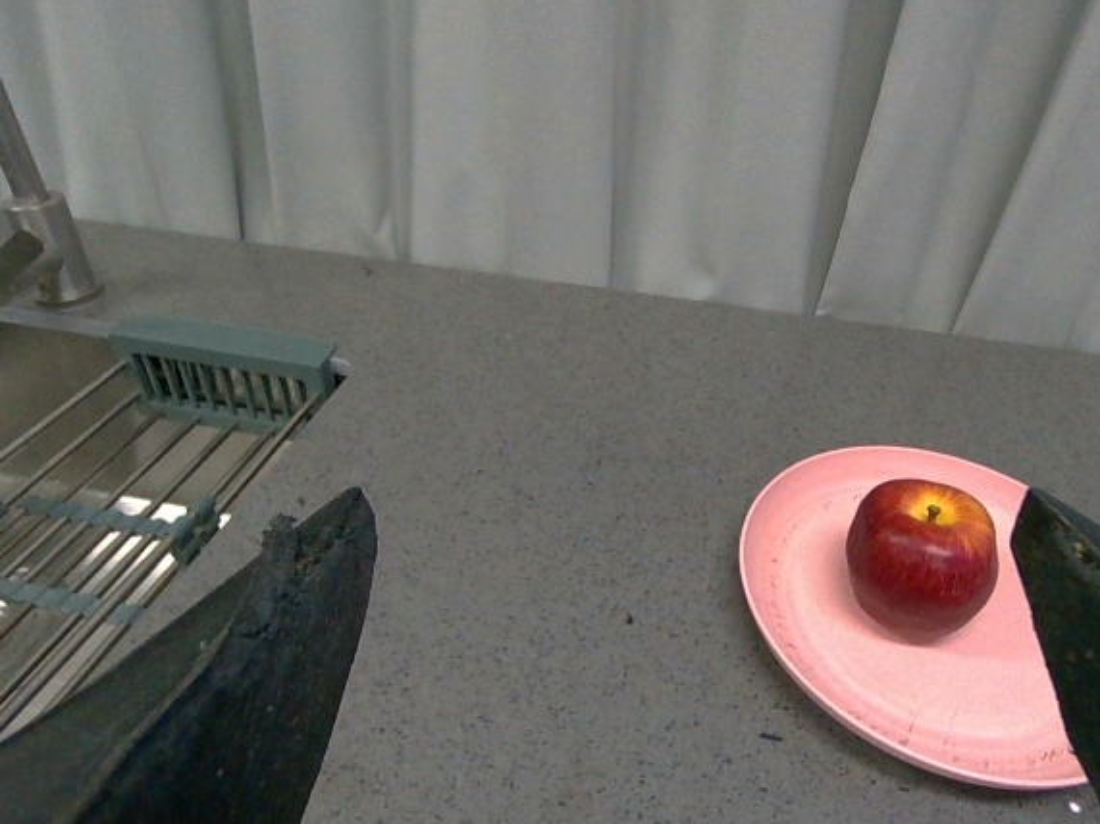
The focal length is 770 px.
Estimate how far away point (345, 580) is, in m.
0.089
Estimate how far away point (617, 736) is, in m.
0.370
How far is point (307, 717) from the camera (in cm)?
8.2
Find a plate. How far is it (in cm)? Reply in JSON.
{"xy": [960, 707], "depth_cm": 39.0}
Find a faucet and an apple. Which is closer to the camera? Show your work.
Faucet: pixel (41, 255), depth ≈ 66.6 cm
Apple: pixel (921, 540), depth ≈ 38.8 cm
Depths: 38.8 < 66.6
Closer to the camera: apple
